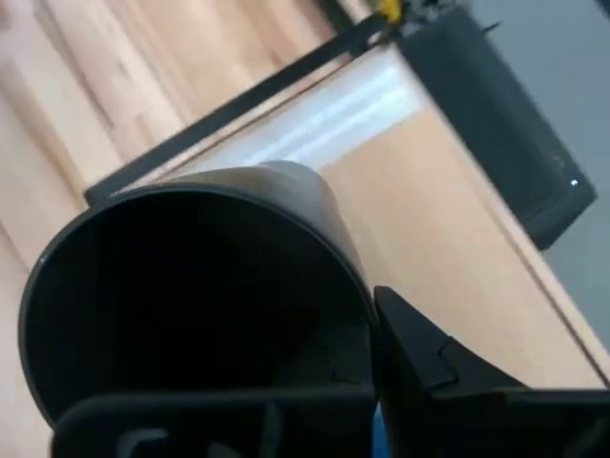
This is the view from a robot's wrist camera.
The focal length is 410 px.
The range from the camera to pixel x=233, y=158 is 11 in.
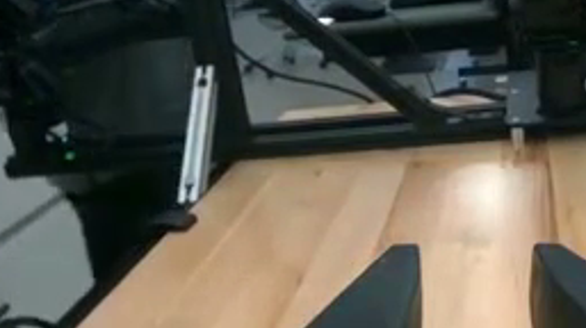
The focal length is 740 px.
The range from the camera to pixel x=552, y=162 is 25 in.
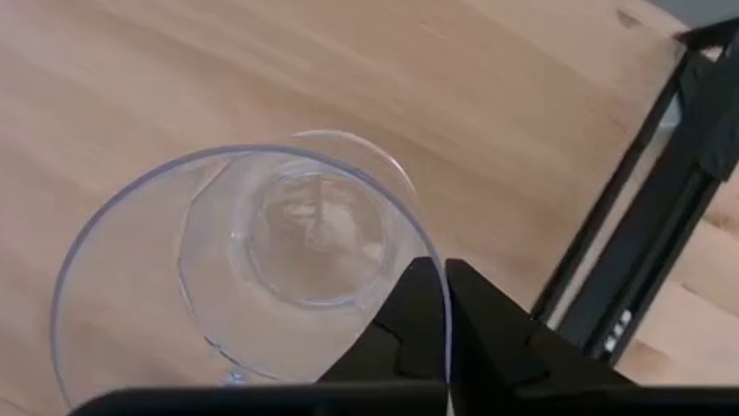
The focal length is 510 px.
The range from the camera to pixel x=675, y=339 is 13 in.
